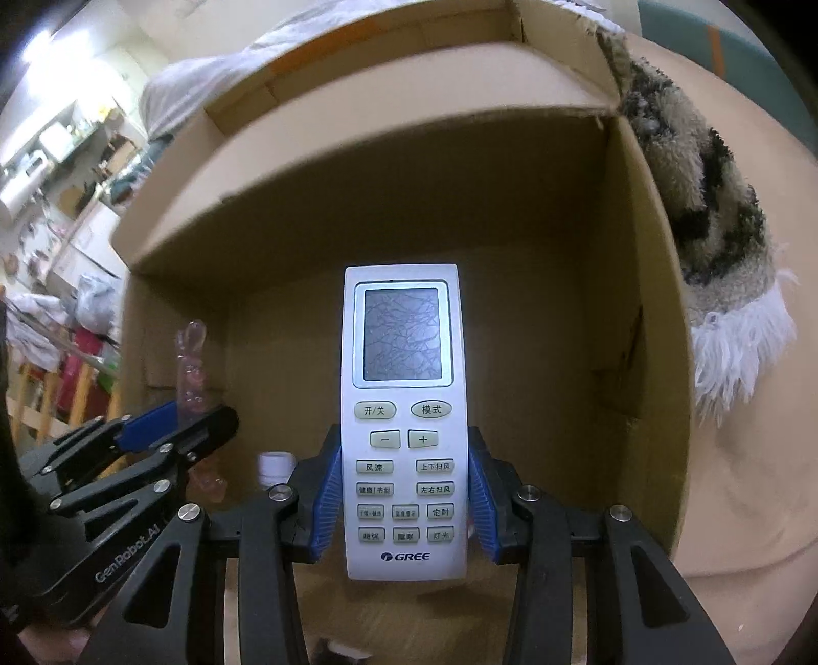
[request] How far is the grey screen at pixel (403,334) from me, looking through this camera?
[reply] Approx. 11.2 cm
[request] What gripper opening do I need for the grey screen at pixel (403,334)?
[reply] Approx. 2.7 cm
